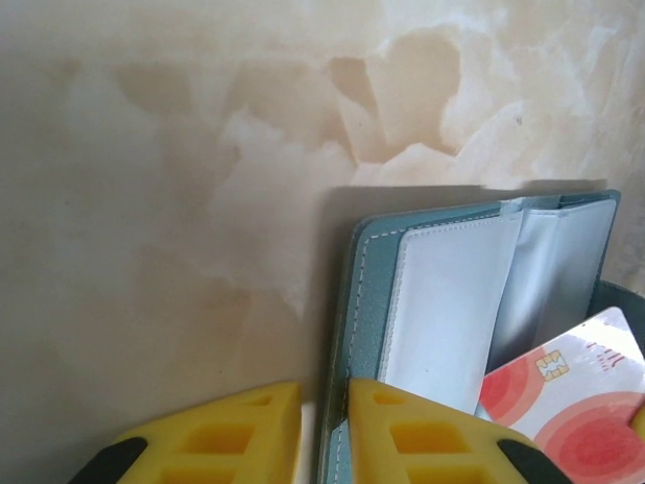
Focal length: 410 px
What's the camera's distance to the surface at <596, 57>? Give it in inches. Approx. 5.5 inches
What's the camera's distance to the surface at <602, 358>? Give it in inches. Approx. 5.3 inches
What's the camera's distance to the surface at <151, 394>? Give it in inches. Approx. 2.7 inches
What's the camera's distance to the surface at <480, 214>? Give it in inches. Approx. 4.2 inches
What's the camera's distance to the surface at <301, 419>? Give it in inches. Approx. 3.7 inches
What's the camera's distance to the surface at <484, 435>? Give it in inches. Approx. 2.5 inches
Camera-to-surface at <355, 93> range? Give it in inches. Approx. 3.1 inches
